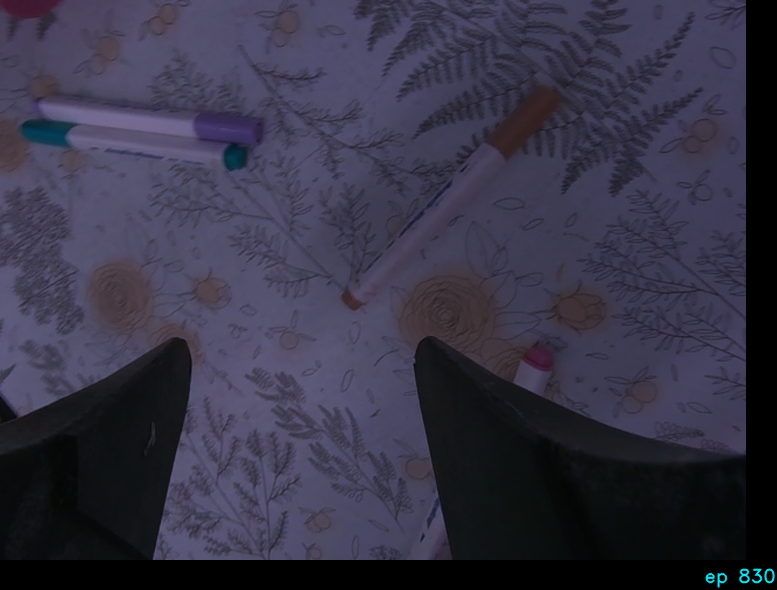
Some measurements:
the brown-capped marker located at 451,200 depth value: 21.4 centimeters.
